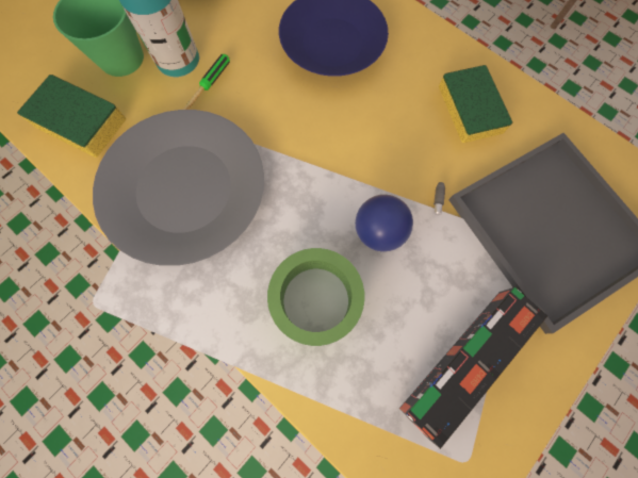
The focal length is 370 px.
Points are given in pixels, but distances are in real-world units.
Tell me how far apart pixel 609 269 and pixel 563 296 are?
70 mm

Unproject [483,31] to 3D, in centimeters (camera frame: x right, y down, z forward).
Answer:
(72.3, -91.6, 163.0)

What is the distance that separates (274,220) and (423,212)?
7.45 inches

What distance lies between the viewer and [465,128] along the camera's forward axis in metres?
0.482

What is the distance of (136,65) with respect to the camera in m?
0.527

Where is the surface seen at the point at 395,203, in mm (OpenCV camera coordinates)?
(84, -39, 408)

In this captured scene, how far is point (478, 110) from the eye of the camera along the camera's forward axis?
19.18 inches

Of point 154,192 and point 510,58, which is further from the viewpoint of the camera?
point 510,58

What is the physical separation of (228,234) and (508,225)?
34.8 centimetres

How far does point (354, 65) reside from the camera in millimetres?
525

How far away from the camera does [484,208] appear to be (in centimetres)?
47.4

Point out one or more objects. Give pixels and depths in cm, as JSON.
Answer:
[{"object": "plug", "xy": [439, 198], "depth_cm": 46.5}, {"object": "sponge", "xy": [474, 103], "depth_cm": 49.0}, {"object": "ball", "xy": [383, 223], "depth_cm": 40.0}]

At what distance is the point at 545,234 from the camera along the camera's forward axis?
465mm

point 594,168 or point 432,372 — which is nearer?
point 432,372

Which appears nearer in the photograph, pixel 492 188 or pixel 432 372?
pixel 432 372

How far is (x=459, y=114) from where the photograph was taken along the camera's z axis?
1.604 ft

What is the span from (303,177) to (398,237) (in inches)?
6.11

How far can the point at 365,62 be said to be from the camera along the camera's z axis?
0.517 metres
